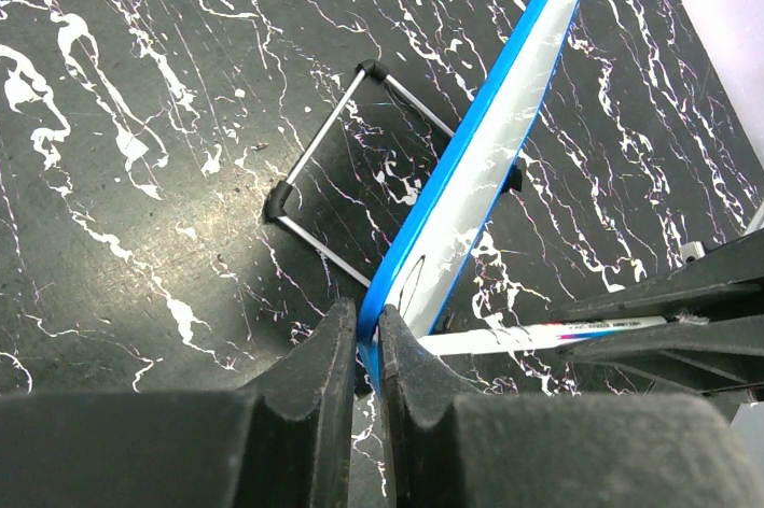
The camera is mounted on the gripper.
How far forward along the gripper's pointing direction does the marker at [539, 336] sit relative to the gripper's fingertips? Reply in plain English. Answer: Still 1.8 cm.
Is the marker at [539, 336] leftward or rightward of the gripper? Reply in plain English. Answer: Looks like right.
